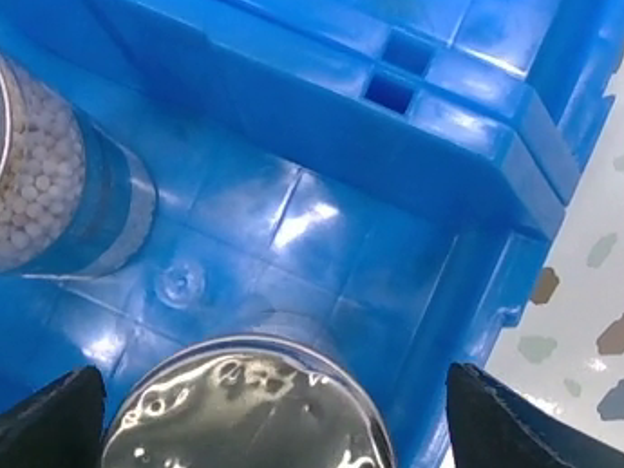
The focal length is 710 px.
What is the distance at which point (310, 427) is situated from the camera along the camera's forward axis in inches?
4.93

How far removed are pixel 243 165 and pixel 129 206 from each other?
5.7 cm

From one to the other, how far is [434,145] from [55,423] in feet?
0.366

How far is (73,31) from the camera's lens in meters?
0.231

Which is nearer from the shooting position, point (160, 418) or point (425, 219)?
point (160, 418)

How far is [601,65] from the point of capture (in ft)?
0.760

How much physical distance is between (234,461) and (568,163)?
0.469 ft

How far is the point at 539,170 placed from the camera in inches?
7.74

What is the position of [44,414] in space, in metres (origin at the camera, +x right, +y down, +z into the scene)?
(-0.044, 0.030, 0.115)

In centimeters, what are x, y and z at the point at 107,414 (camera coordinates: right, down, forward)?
(-8.0, 7.1, 27.5)

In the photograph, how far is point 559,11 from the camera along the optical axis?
281 millimetres

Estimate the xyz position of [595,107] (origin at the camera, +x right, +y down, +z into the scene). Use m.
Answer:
(0.093, -0.041, 0.231)

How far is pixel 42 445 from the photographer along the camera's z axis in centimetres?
11.3

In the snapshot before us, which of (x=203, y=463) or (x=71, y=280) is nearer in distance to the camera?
(x=203, y=463)

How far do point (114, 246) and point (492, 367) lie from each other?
0.152 m

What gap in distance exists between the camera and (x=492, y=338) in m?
0.226

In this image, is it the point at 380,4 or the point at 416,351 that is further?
the point at 380,4

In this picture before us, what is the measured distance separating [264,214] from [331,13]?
0.386ft

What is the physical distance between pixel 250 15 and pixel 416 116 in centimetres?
4.8

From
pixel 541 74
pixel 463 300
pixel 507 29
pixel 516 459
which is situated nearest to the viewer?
pixel 516 459

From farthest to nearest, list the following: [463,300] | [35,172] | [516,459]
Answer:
[463,300] > [35,172] > [516,459]

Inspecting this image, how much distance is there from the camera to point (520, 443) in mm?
97

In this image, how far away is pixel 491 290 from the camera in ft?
0.739
